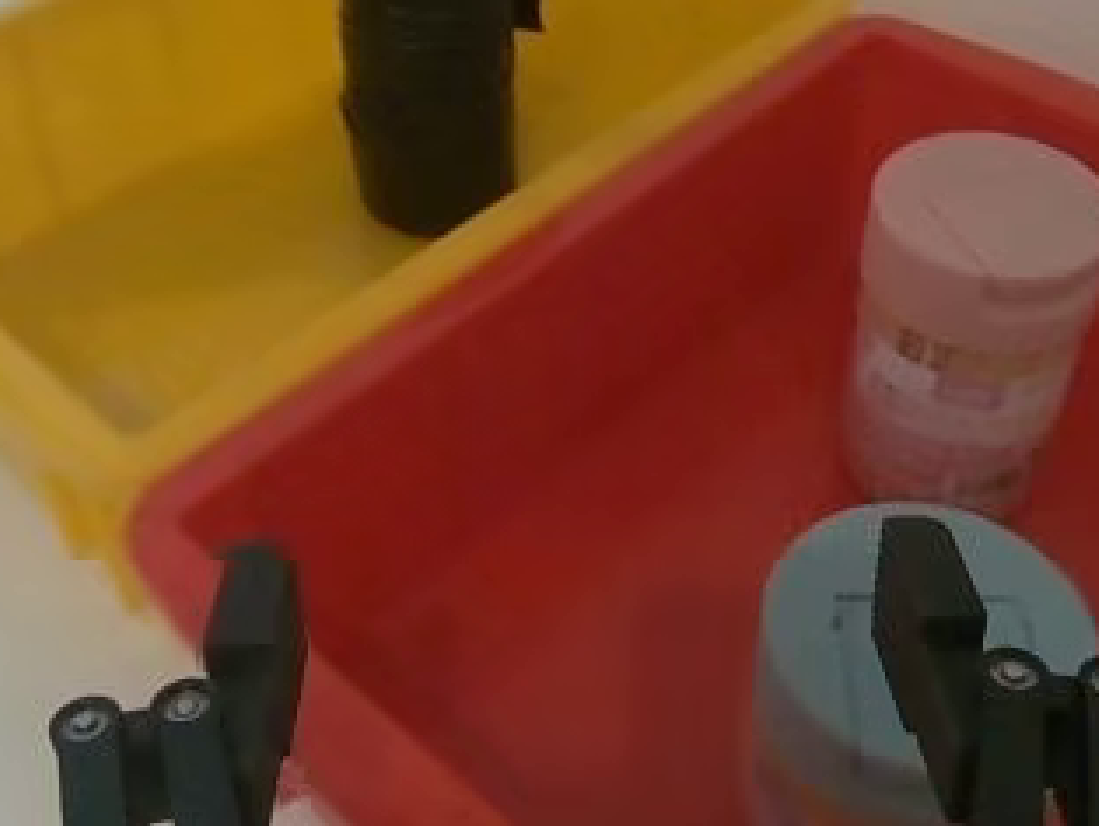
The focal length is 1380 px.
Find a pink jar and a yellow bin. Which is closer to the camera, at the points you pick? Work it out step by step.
Pink jar: pixel (992, 236), depth ≈ 26.9 cm
Yellow bin: pixel (82, 208), depth ≈ 40.6 cm
Comparison: 26.9 < 40.6
Closer to the camera: pink jar
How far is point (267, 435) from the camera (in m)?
0.25
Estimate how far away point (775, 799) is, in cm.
21.2
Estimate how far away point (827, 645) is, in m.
0.20
